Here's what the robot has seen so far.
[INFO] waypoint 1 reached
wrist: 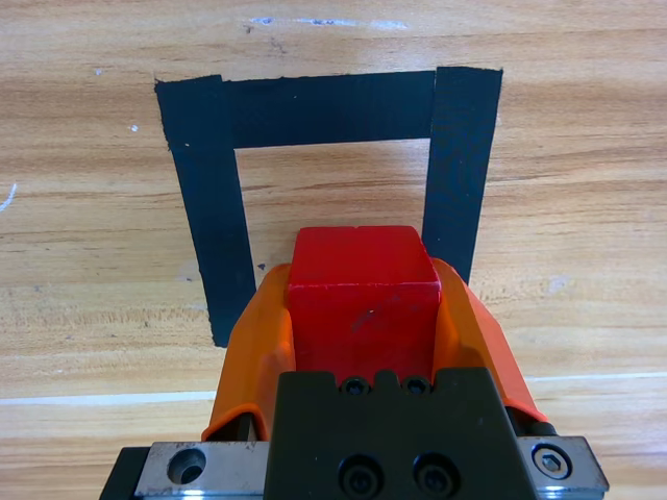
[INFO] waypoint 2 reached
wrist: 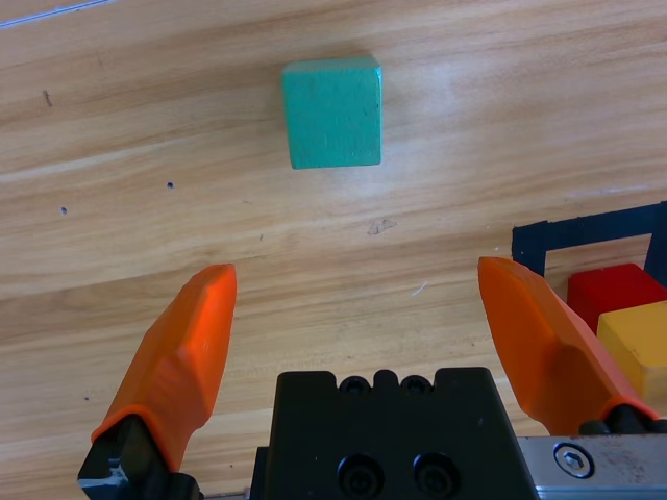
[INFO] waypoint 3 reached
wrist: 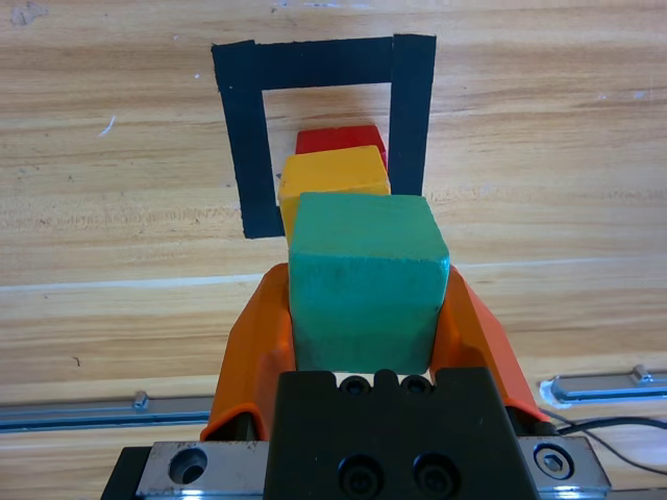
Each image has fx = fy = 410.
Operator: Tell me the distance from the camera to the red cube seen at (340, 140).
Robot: 19.2 cm
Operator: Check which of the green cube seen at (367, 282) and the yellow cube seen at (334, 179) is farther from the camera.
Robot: the yellow cube
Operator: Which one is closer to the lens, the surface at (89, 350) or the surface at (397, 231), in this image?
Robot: the surface at (397, 231)
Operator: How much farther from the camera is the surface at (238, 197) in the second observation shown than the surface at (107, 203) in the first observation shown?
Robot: 9.4 cm
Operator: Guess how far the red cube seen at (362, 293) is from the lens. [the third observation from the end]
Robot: 10.5 cm
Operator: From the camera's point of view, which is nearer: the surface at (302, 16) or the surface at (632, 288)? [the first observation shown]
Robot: the surface at (302, 16)
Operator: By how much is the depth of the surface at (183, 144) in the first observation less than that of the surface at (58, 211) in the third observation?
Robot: 10.0 cm
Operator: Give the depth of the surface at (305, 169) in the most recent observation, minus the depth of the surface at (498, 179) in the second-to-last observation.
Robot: -7.1 cm
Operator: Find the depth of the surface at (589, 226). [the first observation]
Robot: 14.7 cm
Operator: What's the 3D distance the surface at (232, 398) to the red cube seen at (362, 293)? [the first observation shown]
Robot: 4.0 cm
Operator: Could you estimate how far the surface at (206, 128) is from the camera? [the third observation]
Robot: 20.6 cm
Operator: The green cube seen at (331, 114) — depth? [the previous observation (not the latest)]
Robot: 16.9 cm
